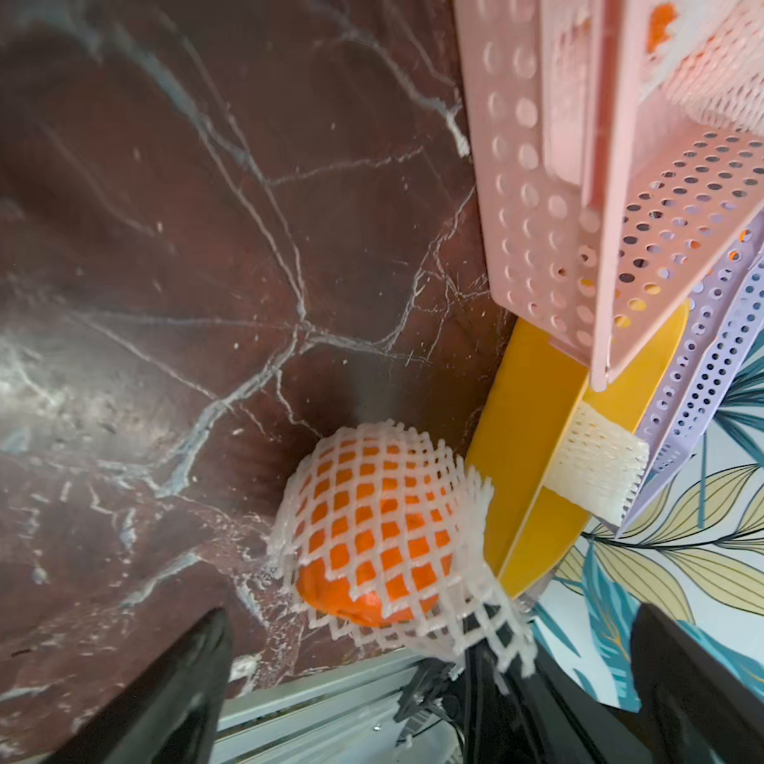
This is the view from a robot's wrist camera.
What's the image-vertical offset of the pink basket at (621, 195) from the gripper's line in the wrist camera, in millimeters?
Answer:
76 up
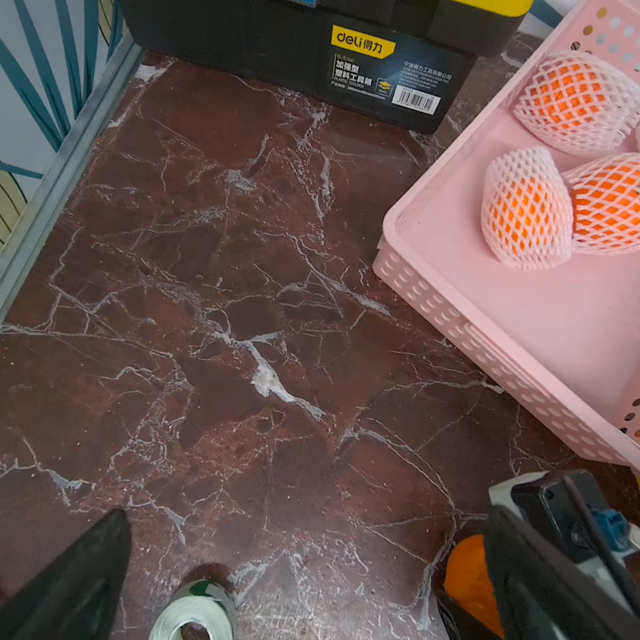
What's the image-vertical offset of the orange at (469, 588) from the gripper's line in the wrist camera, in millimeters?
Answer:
172 down
